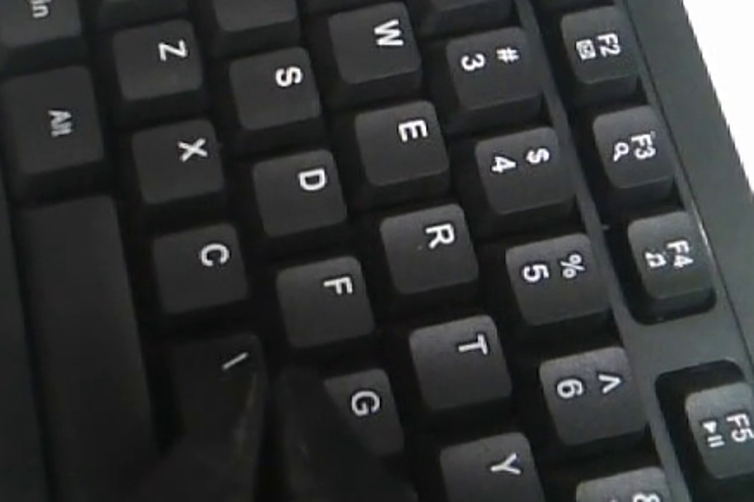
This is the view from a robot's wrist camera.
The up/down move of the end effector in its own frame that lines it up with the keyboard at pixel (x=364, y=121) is 0.041 metres up.
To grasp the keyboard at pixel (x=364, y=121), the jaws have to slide right.
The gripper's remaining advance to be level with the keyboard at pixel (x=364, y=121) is 0.043 metres.
